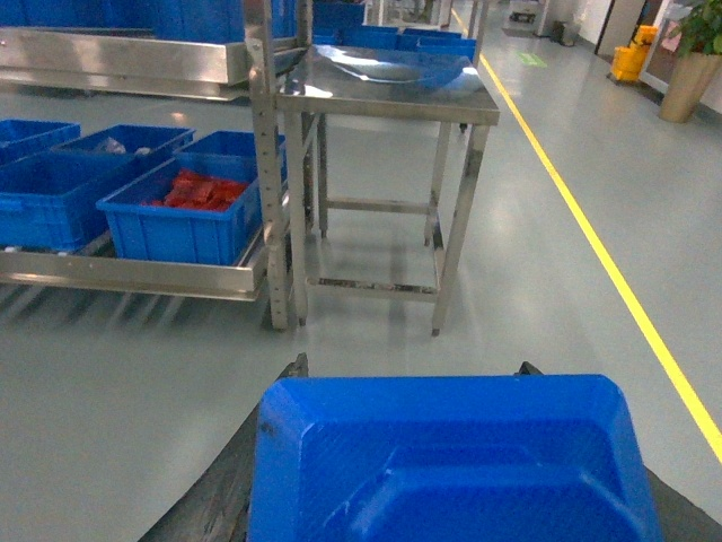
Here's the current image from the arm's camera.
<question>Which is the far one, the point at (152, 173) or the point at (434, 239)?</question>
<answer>The point at (434, 239)</answer>
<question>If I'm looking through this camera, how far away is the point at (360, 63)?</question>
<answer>1.4 m</answer>
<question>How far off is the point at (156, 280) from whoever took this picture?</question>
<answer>1.2 m</answer>
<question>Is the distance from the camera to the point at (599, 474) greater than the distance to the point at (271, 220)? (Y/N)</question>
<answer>N</answer>
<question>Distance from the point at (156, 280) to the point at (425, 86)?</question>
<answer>0.9 m</answer>
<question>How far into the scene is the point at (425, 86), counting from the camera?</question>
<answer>1.2 m</answer>
